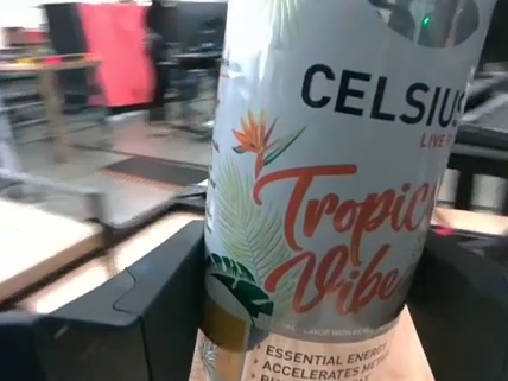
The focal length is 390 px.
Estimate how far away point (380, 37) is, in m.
0.064
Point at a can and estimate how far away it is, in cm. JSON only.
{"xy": [355, 31], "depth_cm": 6.3}
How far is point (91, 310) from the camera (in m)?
0.066
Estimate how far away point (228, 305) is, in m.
0.083
